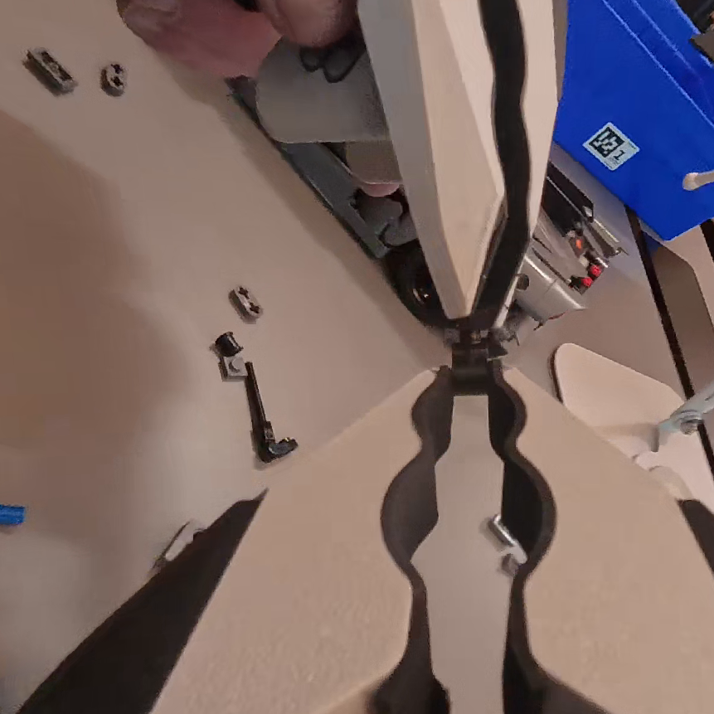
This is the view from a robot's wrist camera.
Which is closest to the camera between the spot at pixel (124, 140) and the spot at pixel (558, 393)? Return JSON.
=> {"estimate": "spot at pixel (124, 140)"}
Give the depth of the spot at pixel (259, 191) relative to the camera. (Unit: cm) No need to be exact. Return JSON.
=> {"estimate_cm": 33}
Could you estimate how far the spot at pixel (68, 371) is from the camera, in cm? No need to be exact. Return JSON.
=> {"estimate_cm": 24}
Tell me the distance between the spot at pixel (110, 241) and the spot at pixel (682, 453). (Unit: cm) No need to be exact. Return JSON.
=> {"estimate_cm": 38}
